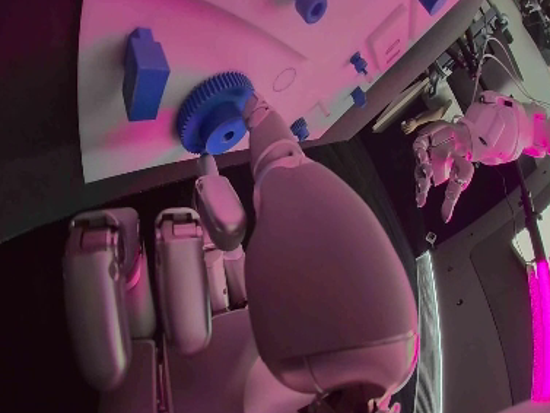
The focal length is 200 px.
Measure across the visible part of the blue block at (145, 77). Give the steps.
Real size ~ 3.1 cm
Edge pixels: (142, 119), (149, 29)
Size in the image = sqrt((149 - 142)**2 + (119 - 29)**2) = 90 px
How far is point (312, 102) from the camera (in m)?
0.228
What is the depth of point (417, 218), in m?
2.048
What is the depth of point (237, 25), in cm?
8.8
